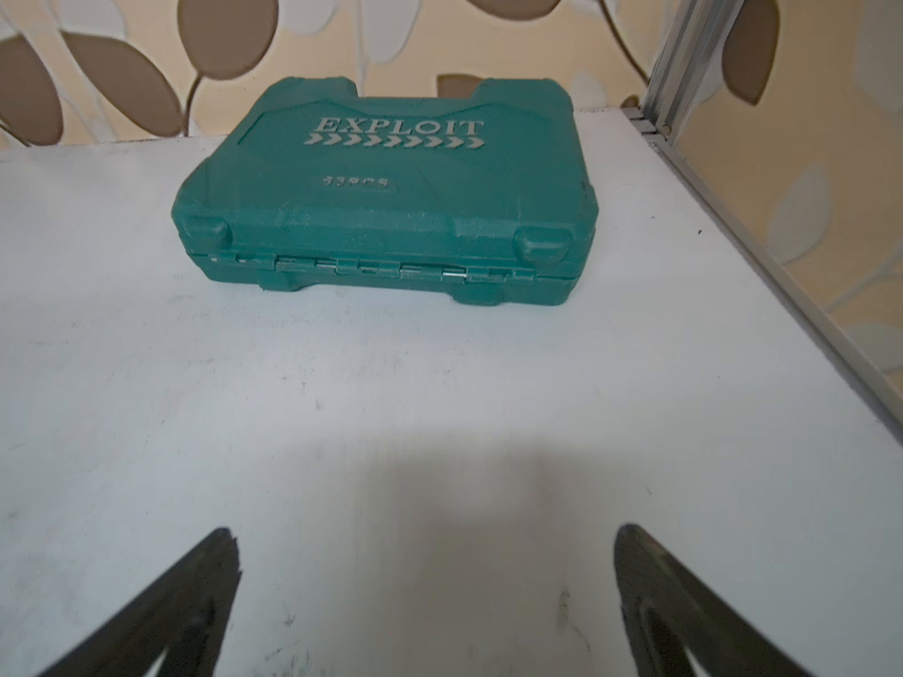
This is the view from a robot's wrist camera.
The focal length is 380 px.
How far in front of the end effector tip, along its axis, is the green tool case at <435, 195>? Use centimetres. Round it. Use a full sentence.
Depth-wise, along the approach, the green tool case at <435, 195> lies in front of the fingers by 16 cm.
The green tool case at <435, 195> is the target. How far do I shift sideways and vertically to align? Use centimetres. Round it. Use a full sentence.
Depth aside, aligning with the green tool case at <435, 195> needs a move of 1 cm to the right and 6 cm up.
